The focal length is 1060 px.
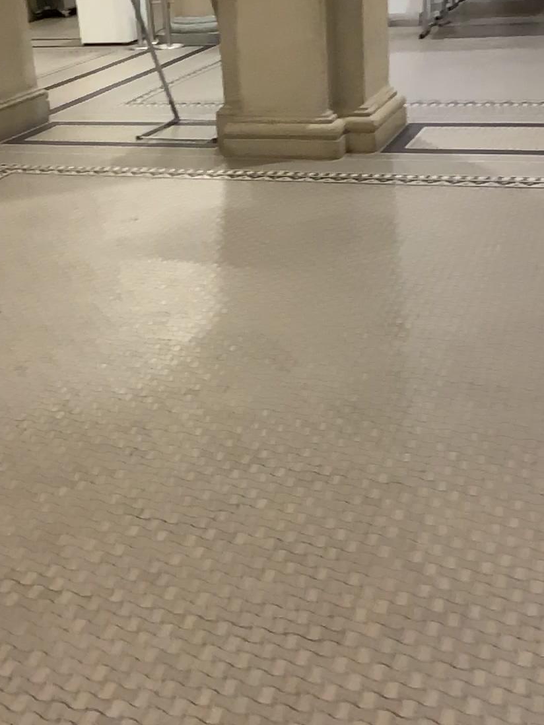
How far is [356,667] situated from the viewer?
222cm

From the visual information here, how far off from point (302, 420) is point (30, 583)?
992 millimetres

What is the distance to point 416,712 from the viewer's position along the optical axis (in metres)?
2.10

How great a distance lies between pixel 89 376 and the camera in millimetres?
3544

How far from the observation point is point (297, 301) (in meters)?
4.05

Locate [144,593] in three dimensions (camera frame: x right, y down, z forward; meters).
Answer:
(-0.29, 0.52, 2.48)

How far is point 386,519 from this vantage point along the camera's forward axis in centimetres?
268

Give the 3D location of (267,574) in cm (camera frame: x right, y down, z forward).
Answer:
(-1, 49, 251)

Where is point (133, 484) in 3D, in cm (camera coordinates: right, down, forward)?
(-37, 33, 290)

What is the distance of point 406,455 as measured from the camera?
9.73ft

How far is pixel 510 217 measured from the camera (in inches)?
187

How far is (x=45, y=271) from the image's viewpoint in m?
4.52

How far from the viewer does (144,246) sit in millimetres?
4736
